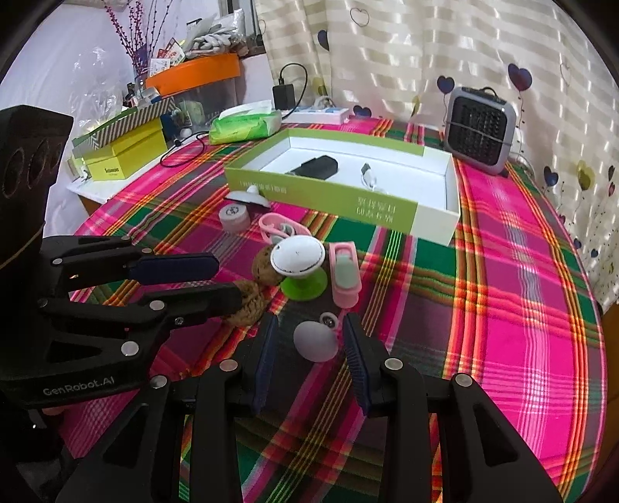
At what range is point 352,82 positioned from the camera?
439 mm

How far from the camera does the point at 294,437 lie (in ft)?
0.324

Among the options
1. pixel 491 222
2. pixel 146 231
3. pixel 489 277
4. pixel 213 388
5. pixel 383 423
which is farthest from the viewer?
pixel 146 231

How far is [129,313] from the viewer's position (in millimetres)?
76

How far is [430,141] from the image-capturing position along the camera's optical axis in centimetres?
37.9

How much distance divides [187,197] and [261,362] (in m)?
0.265

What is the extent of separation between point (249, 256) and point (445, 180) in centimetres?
25.5

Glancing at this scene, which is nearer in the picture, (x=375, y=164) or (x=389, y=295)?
(x=389, y=295)

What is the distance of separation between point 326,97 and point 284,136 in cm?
27.3

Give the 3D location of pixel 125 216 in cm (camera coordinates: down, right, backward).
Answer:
(-6.4, -26.8, -27.0)

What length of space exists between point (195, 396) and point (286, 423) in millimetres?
64

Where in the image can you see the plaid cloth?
[521,309]

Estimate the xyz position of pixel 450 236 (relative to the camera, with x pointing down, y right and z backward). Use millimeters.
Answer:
(-19, 121, -176)

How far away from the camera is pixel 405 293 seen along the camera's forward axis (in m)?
0.157

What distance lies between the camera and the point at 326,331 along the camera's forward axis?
12.2cm

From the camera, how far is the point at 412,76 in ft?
1.224

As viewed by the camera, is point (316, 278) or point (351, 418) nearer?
point (351, 418)

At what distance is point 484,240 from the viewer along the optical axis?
0.186 meters
